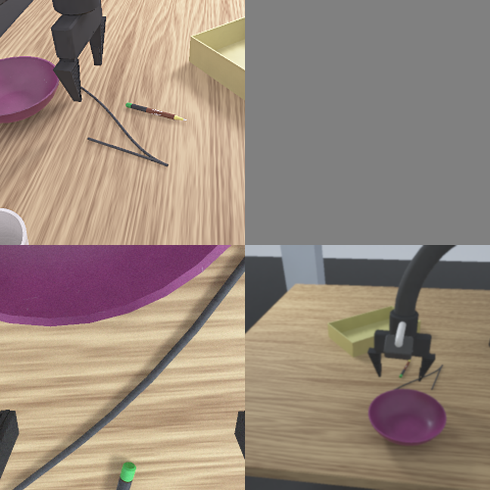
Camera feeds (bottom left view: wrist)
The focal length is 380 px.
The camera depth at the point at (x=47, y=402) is 0.200 m.
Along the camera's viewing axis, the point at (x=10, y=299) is 0.137 m out.
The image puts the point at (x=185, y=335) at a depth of 0.179 m.
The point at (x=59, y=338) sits 0.183 m from the camera.
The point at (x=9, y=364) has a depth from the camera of 0.190 m.
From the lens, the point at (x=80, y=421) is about 0.205 m away.
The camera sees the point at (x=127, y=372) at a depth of 0.191 m.
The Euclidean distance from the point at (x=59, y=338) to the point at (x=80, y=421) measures 0.049 m.
